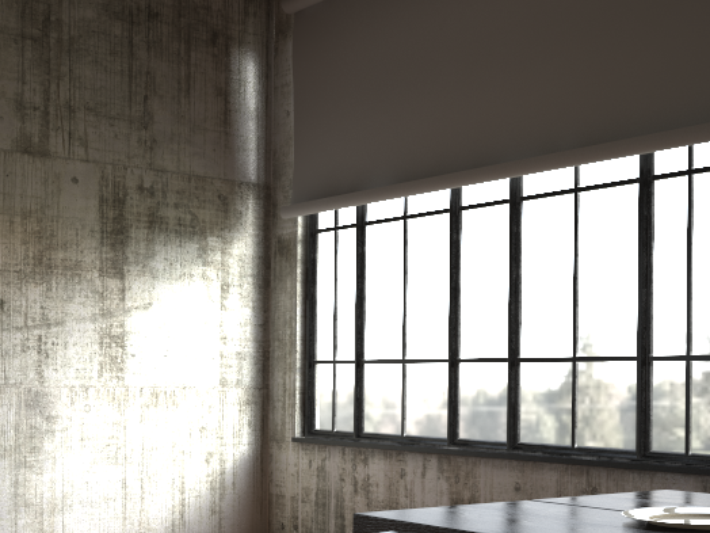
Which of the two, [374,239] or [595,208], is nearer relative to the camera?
[595,208]

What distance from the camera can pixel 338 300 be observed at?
9386mm

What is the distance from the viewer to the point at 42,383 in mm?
8881

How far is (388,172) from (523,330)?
1731mm

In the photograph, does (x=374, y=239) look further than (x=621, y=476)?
Yes

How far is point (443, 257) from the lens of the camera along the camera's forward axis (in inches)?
329

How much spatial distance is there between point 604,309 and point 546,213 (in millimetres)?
808

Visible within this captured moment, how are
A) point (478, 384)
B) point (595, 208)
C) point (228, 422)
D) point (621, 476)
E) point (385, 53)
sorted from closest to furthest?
point (621, 476) → point (595, 208) → point (478, 384) → point (385, 53) → point (228, 422)

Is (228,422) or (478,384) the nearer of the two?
(478,384)

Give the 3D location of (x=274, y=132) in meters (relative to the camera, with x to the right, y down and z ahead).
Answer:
(-0.65, -1.09, 10.12)

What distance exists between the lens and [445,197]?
330 inches

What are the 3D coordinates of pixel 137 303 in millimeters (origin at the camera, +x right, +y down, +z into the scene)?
(-1633, 287, 9346)

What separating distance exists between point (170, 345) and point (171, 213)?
1.01 metres

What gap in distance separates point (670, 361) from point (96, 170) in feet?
15.3

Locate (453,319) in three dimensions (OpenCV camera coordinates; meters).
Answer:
(0.67, 0.36, 8.18)

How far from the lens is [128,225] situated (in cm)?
935

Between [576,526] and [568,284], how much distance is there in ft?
12.6

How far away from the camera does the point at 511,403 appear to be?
7627mm

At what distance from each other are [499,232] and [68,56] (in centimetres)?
352

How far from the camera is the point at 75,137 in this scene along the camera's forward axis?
30.1 feet

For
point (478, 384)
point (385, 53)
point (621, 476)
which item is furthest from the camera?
point (385, 53)

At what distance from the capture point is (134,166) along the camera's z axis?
371 inches

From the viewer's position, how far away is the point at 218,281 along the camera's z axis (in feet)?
32.0
